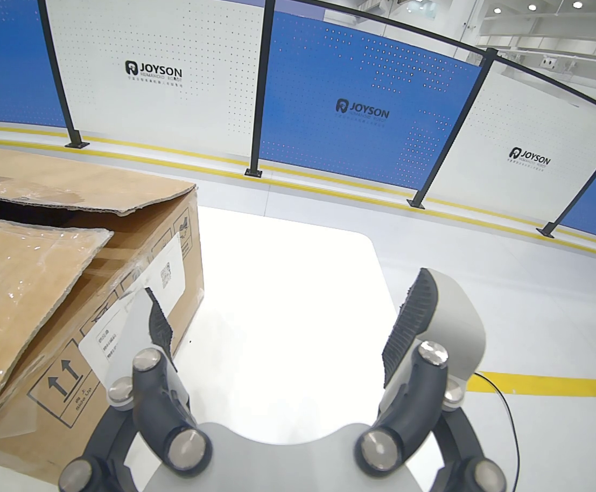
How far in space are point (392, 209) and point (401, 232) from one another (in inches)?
13.83

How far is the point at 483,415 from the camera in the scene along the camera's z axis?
91.5cm

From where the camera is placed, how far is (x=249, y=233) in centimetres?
49.1

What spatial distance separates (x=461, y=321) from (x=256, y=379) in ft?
0.850

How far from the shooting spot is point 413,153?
220.0cm

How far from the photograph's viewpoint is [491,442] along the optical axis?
832 millimetres

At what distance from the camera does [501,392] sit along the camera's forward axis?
1.034 m

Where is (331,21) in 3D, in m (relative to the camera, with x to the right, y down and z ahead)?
(0.218, -1.478, 1.723)

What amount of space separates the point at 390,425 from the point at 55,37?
2747mm

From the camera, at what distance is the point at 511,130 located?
2.114 meters

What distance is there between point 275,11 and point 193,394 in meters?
2.150

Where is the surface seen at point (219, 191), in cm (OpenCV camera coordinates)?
(-57.0, -37.5, 189.4)

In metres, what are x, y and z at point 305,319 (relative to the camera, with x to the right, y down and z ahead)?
(0.009, 0.106, 0.359)

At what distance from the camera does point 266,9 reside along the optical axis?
164.2 centimetres

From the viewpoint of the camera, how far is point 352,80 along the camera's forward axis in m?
1.884

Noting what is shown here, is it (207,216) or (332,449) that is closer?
(332,449)

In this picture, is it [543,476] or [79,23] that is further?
[79,23]

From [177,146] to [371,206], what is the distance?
5.533 ft

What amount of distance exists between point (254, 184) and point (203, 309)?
1829mm

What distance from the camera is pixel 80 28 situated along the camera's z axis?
1.643 meters

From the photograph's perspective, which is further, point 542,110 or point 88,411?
point 542,110

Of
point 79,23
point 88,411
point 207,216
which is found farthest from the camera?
point 79,23

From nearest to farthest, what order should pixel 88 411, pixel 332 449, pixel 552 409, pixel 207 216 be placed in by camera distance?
1. pixel 332 449
2. pixel 88 411
3. pixel 207 216
4. pixel 552 409
